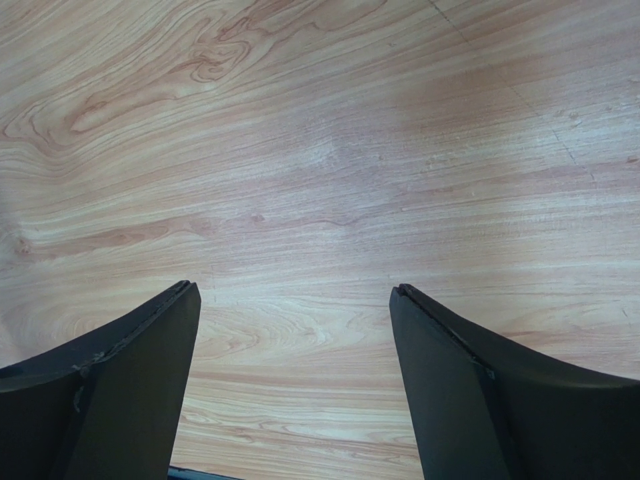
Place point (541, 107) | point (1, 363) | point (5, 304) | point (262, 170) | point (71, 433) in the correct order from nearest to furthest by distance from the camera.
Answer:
point (71, 433) < point (541, 107) < point (262, 170) < point (5, 304) < point (1, 363)

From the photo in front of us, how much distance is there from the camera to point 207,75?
10.20 inches

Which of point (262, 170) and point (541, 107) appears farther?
point (262, 170)

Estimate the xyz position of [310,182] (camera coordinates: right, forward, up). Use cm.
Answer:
(-0.6, 26.3, 3.5)

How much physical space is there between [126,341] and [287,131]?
18.7 centimetres

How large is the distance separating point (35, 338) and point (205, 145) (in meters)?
0.357

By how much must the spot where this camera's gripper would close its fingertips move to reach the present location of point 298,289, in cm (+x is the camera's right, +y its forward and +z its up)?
(-0.6, 15.1, -1.8)

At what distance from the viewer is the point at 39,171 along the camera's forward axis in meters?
0.352

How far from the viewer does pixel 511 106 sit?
209 millimetres

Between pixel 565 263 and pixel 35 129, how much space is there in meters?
0.387

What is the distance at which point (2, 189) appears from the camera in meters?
0.382

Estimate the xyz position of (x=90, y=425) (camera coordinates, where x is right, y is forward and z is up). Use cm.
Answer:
(-4.0, 7.2, -3.2)

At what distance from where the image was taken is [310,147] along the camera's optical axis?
254mm

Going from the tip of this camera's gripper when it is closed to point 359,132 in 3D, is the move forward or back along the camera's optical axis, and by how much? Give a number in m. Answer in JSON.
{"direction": "forward", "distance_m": 0.091}

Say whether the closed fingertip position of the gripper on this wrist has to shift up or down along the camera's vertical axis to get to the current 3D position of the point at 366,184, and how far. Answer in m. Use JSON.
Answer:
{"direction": "up", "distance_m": 0.049}

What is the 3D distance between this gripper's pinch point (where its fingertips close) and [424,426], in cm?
6.1

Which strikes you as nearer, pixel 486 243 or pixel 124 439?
pixel 124 439

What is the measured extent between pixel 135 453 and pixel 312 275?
0.203 meters

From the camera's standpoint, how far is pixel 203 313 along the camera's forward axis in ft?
1.134

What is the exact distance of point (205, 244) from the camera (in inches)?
12.39

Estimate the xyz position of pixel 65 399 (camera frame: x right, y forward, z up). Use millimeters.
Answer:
(-39, 64, -25)

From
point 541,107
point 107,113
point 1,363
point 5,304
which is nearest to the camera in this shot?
point 541,107

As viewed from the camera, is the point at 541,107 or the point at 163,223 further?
the point at 163,223

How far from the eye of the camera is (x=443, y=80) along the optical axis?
0.214m

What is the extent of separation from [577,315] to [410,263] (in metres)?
0.091

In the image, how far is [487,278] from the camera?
24.7 cm

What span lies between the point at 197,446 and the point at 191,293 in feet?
1.161
